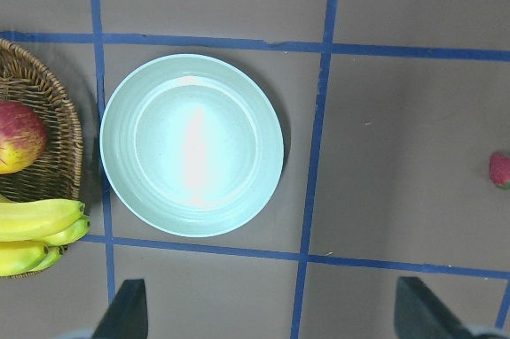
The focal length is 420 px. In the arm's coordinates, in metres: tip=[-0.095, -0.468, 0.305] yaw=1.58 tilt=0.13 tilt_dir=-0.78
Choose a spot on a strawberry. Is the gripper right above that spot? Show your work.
Strawberry: at (502, 166)
Going straight down, the gripper lands at: (281, 143)
Error right in the image ≈ 0.221 m
Error up in the image ≈ -0.025 m
Image right, in the arm's axes = (cos(yaw), sin(yaw)) = (cos(1.58), sin(1.58)) = (-0.009, 1.000)
Image up, in the arm's axes = (-sin(yaw), cos(yaw)) = (-1.000, -0.009)
Move = error right × image right + error up × image up = 0.221 × (-0.009, 1.000) + (-0.025) × (-1.000, -0.009) = (0.023, 0.221) m
Target = tip + move = (-0.095, -0.468) + (0.023, 0.221) = (-0.072, -0.247) m
Distance to move = √(0.023² + 0.221²) = 0.222 m
Lined up (within 0.02 m)? 0.222 ≥ 0.02, so no
